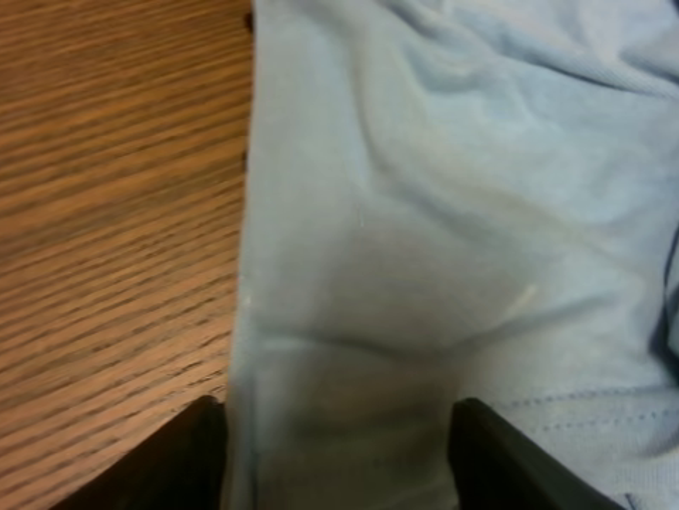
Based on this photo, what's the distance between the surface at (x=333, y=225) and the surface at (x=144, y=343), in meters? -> about 0.057 meters
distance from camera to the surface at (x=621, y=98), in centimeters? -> about 12.6 centimeters
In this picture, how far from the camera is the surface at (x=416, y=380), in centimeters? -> about 10.4 centimeters
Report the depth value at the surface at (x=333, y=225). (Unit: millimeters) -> about 114 millimeters
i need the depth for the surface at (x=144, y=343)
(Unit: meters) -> about 0.117 meters
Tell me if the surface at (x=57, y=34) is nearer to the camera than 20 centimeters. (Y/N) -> Y
